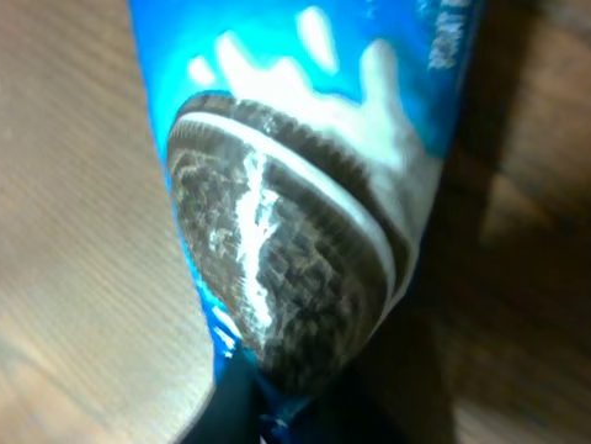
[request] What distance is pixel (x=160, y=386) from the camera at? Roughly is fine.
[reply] 144 millimeters
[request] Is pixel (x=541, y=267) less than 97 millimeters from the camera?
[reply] Yes
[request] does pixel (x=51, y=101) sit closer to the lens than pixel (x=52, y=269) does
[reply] Yes
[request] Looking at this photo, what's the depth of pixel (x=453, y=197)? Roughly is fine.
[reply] 74 millimeters
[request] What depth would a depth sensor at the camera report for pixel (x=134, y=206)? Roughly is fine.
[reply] 119 millimeters
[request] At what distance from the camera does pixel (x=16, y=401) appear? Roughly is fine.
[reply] 233 millimeters
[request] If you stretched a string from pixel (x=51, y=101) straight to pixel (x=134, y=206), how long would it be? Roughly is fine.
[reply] 45 millimeters
